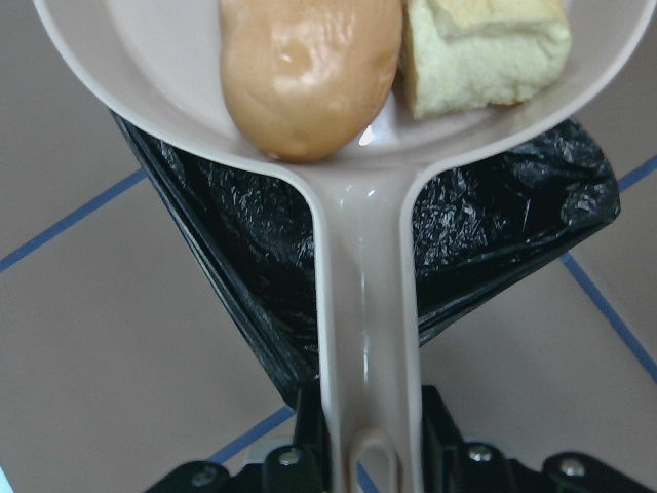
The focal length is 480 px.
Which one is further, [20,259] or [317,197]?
[20,259]

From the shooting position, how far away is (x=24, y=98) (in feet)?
1.42

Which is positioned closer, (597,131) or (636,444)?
(636,444)

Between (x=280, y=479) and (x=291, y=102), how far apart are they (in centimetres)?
11.4

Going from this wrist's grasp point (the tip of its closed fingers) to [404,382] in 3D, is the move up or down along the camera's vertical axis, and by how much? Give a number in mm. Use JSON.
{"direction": "up", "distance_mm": 19}

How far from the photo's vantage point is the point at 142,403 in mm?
385

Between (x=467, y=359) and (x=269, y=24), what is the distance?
30.6 cm

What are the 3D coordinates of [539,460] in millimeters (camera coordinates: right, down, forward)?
(160, 163, 366)

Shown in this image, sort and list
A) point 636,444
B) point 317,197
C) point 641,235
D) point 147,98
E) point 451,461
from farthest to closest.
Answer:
1. point 641,235
2. point 636,444
3. point 147,98
4. point 317,197
5. point 451,461

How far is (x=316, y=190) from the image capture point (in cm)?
14.8

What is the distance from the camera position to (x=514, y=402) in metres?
0.37

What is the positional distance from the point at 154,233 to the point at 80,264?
0.07 metres

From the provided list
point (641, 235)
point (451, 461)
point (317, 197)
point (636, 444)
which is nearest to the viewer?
point (451, 461)

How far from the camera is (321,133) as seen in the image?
166mm

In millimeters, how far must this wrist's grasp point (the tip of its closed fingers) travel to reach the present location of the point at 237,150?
108

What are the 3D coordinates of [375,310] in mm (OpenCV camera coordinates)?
(13, 19, 143)

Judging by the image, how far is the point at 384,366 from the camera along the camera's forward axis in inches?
5.54

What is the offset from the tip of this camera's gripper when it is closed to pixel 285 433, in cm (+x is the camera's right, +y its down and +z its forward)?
(-4.8, 9.0, 21.8)

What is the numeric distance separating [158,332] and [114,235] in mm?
92

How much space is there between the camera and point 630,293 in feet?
1.26

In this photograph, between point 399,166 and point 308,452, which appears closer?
point 308,452

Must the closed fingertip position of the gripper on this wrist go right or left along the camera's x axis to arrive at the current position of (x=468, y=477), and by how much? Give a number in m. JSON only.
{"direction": "right", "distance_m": 0.018}

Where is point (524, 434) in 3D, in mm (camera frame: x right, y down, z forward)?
(150, 145, 369)

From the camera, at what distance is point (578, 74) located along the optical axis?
16.3 centimetres

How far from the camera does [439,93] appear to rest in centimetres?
17.6

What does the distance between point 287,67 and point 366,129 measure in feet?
0.16

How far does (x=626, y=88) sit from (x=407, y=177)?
0.38m
